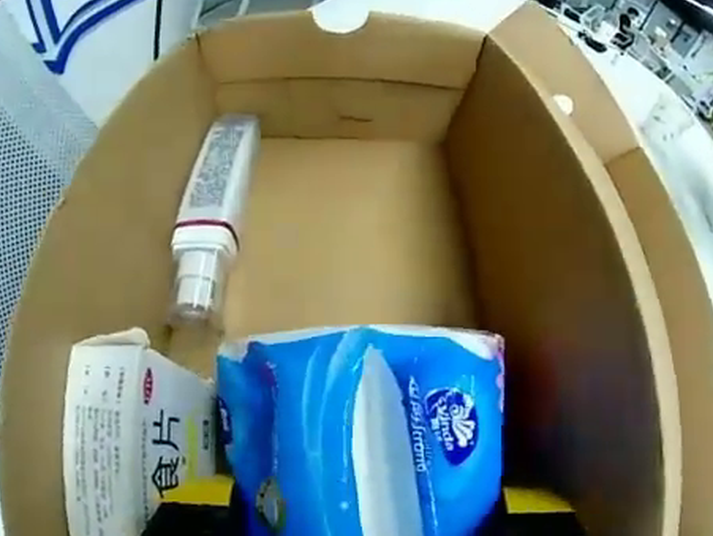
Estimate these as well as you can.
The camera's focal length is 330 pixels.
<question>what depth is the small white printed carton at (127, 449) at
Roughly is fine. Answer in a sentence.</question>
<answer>Measured from the camera, the small white printed carton at (127, 449) is 6 centimetres away.</answer>
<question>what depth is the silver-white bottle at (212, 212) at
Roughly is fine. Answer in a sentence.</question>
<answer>Measured from the camera, the silver-white bottle at (212, 212) is 14 centimetres away.</answer>
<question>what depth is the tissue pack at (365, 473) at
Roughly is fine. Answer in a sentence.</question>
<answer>Measured from the camera, the tissue pack at (365, 473) is 7 centimetres away.</answer>
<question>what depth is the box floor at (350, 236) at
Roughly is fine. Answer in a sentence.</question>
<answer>Measured from the camera, the box floor at (350, 236) is 17 centimetres away.</answer>
